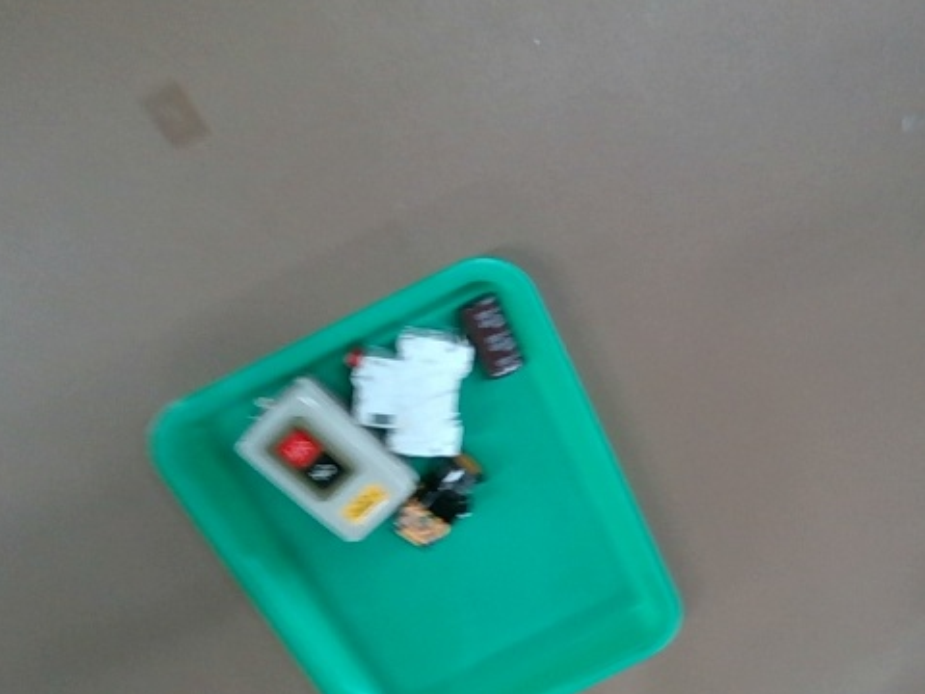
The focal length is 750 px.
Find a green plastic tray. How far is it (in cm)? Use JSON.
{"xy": [438, 644], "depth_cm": 57.7}
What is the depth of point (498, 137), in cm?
46.0
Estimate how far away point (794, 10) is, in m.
0.466
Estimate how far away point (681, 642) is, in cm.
62.1
